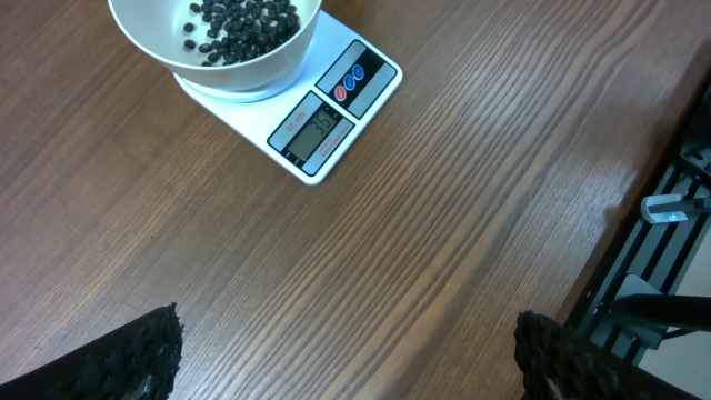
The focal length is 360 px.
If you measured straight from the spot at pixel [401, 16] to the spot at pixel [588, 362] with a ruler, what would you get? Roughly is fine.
390 mm
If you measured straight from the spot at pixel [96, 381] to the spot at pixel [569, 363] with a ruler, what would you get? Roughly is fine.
94 mm
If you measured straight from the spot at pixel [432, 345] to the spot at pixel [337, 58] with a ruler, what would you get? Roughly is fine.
281 mm
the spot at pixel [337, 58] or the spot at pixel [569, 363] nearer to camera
the spot at pixel [569, 363]
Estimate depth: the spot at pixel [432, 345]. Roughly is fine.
318 mm
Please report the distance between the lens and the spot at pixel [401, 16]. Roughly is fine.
385 mm
